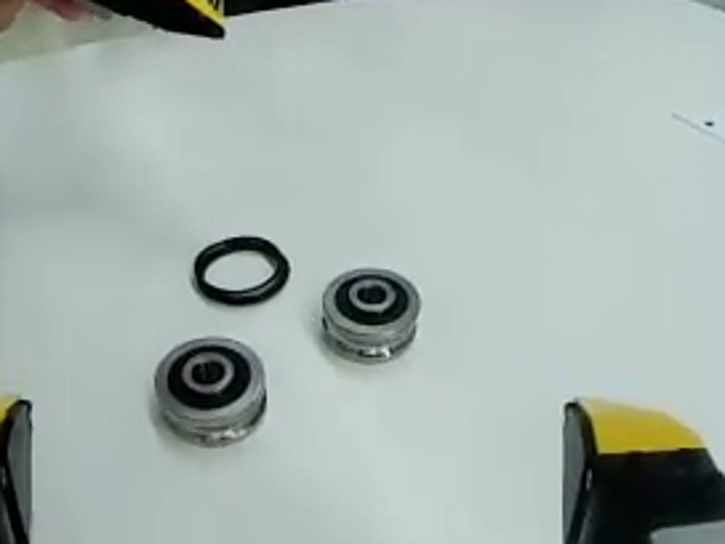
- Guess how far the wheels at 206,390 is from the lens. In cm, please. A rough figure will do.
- approximately 20 cm
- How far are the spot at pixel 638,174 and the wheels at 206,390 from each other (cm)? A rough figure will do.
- approximately 32 cm
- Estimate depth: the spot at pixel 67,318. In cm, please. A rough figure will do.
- approximately 24 cm
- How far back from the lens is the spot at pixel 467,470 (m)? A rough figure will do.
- approximately 0.20 m
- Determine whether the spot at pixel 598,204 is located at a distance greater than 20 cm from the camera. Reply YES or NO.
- YES
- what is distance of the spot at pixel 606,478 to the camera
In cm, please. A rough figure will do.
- approximately 12 cm
